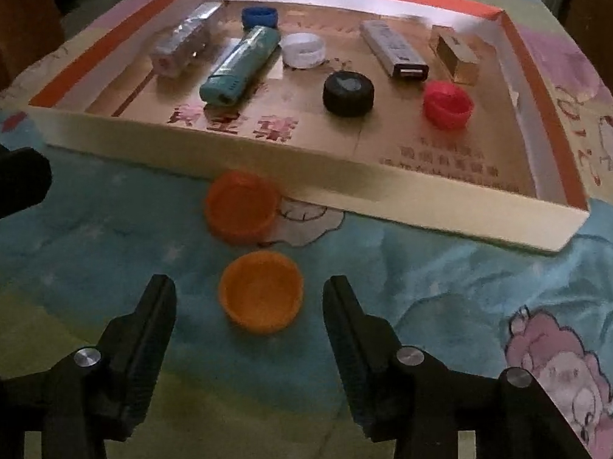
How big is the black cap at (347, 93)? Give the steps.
Real span ≈ 2.9 cm
Edges: (322, 93), (374, 93)
Apparent span = 374 − 322 = 52 px
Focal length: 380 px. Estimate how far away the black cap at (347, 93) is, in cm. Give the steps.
Depth = focal length × real span / apparent span = 380 × 2.9 / 52 = 21.2 cm
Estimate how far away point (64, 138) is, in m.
0.201
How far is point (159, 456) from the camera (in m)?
0.101
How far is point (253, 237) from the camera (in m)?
0.153
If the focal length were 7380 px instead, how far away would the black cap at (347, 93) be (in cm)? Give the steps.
Depth = focal length × real span / apparent span = 7380 × 2.9 / 52 = 411.6 cm
